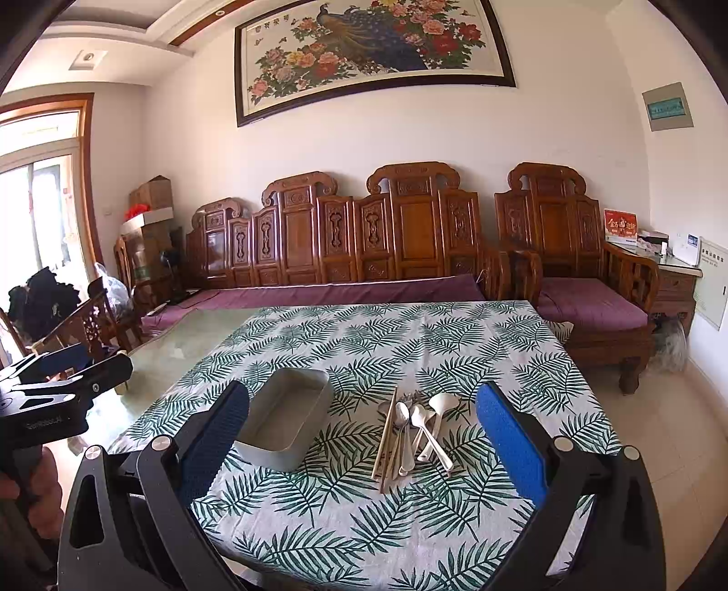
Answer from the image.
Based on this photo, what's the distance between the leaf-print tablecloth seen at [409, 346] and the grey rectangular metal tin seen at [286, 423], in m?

The real-world distance between the leaf-print tablecloth seen at [409, 346] and the grey rectangular metal tin seen at [286, 423] is approximately 0.3 metres.

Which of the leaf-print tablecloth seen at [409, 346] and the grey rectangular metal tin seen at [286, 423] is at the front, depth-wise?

The leaf-print tablecloth seen at [409, 346] and the grey rectangular metal tin seen at [286, 423] differ in depth, and the closer of them is the grey rectangular metal tin.

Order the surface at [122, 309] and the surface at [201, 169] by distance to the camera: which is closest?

Measured from the camera, the closer of the surface at [122, 309] and the surface at [201, 169] is the surface at [122, 309].

